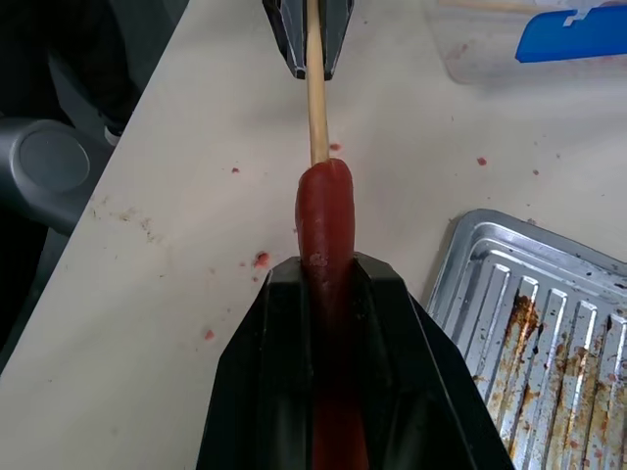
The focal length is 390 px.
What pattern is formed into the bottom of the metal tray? Parallel raised ridges
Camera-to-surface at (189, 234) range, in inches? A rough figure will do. 7
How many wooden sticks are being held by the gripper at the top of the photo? One
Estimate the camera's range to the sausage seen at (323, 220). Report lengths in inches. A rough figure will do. 3
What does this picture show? A black gripper holds a red sausage above a stained white table while another gripper holds a wooden stick at its end, with a dirty metal tray to the right.
